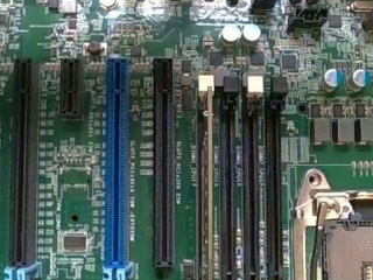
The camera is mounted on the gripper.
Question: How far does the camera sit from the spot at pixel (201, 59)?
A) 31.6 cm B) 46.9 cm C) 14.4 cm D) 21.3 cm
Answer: D

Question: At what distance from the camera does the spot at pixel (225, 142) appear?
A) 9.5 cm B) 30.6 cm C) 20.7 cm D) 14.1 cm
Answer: C

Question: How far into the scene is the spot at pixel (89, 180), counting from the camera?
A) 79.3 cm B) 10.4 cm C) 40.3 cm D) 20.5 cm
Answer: D

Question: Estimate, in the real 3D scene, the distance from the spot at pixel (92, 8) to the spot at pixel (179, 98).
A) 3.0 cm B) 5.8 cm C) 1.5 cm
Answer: B

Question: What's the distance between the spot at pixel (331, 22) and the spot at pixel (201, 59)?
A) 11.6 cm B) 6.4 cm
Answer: B

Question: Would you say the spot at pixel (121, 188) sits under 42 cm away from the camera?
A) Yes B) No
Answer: A

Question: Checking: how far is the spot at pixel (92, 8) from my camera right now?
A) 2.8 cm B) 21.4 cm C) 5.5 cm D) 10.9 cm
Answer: B

